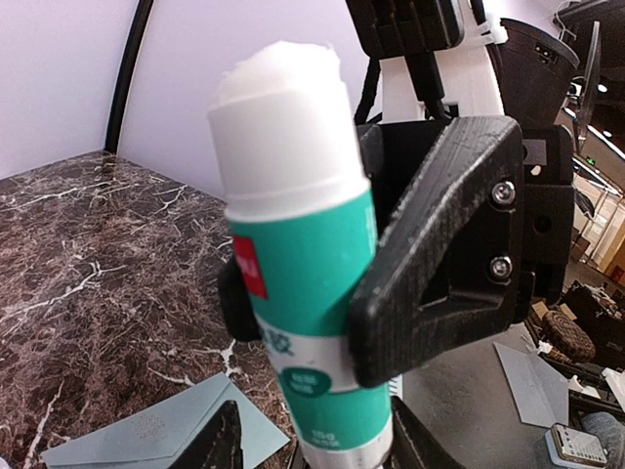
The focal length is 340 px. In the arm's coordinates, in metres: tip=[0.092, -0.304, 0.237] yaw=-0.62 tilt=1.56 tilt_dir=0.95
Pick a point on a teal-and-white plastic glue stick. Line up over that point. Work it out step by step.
Teal-and-white plastic glue stick: pixel (298, 265)
Going straight down, the gripper lands at: (312, 413)
Offset right in the image ≈ -0.024 m
Offset up in the image ≈ -0.021 m (measured parallel to the ground, though from here the point appears above the landing spot)
Image right, in the arm's axes = (cos(yaw), sin(yaw)) = (cos(-0.62), sin(-0.62)) = (0.814, -0.581)
Image up, in the arm's axes = (-sin(yaw), cos(yaw)) = (0.581, 0.814)
Move = offset right · image right + offset up · image up = -0.024 · (0.814, -0.581) + (-0.021) · (0.581, 0.814) = (-0.032, -0.003) m
New position = tip + move = (0.092, -0.304) + (-0.032, -0.003) = (0.060, -0.307) m
Length of the move = √((-0.032)² + (-0.003)²) = 0.032 m
Lined up before moving (within 0.02 m)? 0.032 ≥ 0.02, so no
